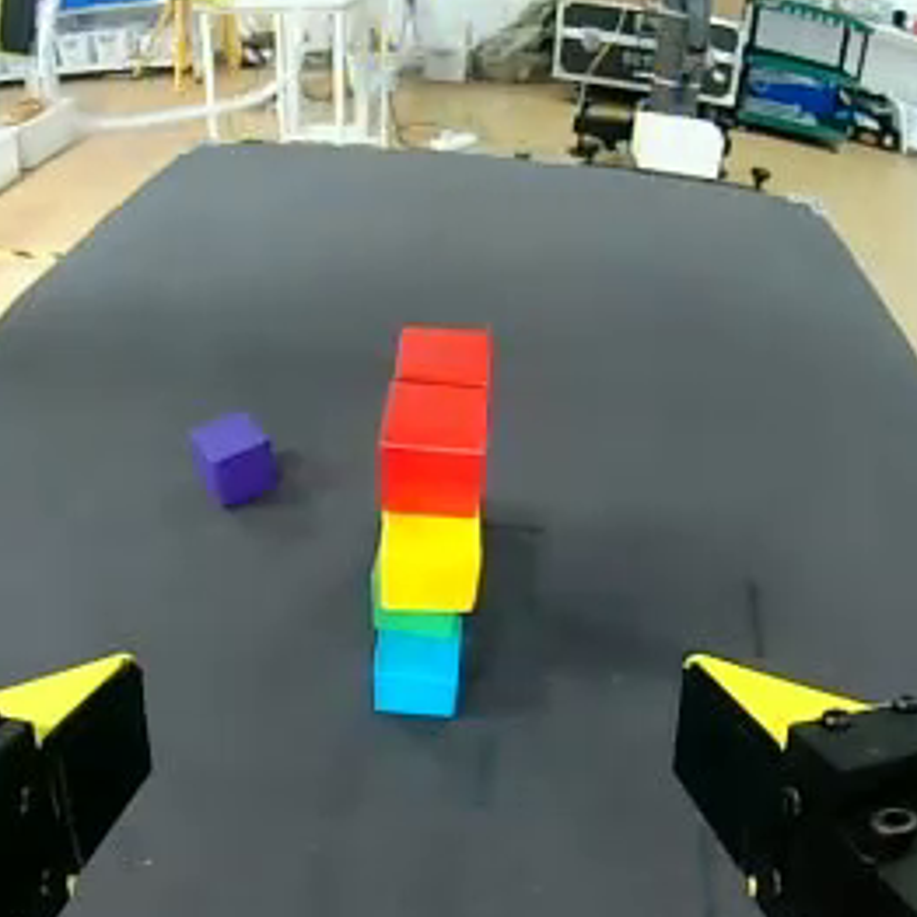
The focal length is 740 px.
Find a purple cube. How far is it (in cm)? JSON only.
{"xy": [232, 453], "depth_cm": 33.5}
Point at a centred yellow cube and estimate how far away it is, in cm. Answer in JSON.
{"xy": [428, 554], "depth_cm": 22.6}
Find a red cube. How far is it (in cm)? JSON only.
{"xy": [435, 425], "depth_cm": 22.0}
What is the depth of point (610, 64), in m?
3.210
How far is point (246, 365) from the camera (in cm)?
43.6
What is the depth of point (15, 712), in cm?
7.5
